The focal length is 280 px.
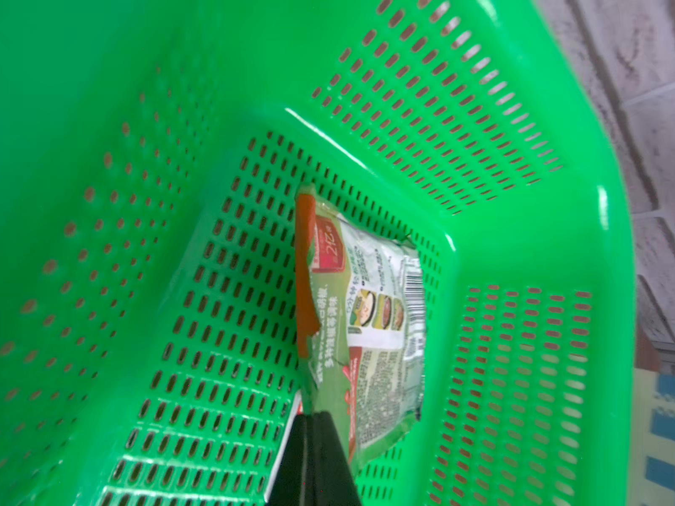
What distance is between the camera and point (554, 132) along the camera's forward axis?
153mm

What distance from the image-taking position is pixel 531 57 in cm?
12.6

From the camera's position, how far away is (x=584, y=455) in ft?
0.504

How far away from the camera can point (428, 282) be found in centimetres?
22.0

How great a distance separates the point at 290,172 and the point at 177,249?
0.071 meters

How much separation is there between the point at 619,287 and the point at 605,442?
0.248 feet

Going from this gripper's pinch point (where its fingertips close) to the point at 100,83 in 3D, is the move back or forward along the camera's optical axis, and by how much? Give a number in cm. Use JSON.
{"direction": "back", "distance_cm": 3.3}

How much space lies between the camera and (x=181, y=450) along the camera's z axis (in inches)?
4.73

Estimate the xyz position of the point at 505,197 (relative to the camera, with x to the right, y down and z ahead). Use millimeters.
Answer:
(106, -33, 192)

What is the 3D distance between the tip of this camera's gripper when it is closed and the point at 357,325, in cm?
5.2

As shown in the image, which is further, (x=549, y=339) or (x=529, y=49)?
(x=549, y=339)

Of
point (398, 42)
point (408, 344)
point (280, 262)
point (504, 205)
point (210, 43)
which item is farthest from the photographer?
point (504, 205)

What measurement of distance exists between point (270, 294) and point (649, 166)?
1.386 ft

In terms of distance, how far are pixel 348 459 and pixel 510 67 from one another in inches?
6.60

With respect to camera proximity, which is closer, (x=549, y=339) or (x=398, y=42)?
(x=398, y=42)

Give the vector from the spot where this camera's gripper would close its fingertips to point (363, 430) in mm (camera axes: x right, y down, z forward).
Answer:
(20, 29, 44)

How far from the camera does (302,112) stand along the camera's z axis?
15.5cm

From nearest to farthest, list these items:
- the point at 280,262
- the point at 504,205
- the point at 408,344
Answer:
the point at 280,262, the point at 408,344, the point at 504,205

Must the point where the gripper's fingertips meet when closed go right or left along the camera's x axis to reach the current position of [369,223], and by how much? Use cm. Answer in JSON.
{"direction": "right", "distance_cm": 2.8}

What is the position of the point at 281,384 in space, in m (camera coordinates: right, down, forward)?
(-0.031, 0.067, 0.149)

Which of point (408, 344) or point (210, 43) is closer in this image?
point (210, 43)

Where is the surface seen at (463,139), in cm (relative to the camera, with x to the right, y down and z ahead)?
(6.8, -5.8, 16.4)

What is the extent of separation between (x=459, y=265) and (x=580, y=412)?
106mm

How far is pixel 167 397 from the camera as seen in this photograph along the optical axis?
118 mm

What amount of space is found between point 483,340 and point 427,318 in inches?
1.54

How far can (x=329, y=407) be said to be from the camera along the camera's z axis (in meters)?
0.107

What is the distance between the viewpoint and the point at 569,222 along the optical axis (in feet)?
0.588
